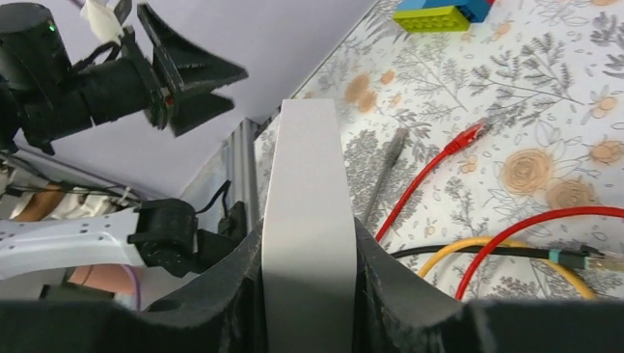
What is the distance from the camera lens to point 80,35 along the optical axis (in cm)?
66.2

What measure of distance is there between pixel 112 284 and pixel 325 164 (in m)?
0.915

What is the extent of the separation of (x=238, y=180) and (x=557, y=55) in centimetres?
51.9

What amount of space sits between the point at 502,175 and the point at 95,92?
376mm

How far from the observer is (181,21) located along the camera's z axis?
672 mm

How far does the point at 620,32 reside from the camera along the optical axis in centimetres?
30.7

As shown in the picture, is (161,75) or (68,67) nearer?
(68,67)

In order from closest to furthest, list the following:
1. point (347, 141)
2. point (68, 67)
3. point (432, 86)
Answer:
point (68, 67)
point (432, 86)
point (347, 141)

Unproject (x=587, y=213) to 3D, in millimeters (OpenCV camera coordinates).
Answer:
(174, 23, 261)

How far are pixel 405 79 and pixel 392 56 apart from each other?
55 mm

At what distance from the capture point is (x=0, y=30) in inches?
12.85

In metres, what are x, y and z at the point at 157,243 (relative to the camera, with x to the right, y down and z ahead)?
(-0.193, 0.084, 0.522)

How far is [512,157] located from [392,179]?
0.128 meters

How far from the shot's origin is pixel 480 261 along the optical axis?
29.7cm

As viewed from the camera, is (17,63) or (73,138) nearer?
(17,63)

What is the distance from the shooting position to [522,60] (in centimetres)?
36.7

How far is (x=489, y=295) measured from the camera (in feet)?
1.006

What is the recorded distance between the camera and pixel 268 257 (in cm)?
9.7

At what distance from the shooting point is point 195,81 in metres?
0.414

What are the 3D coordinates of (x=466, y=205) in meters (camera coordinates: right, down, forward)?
(0.131, 0.025, 0.353)

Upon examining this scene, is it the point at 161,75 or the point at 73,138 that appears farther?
the point at 73,138

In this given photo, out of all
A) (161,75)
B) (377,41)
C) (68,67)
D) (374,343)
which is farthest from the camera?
(377,41)

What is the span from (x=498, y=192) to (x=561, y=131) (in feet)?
0.213
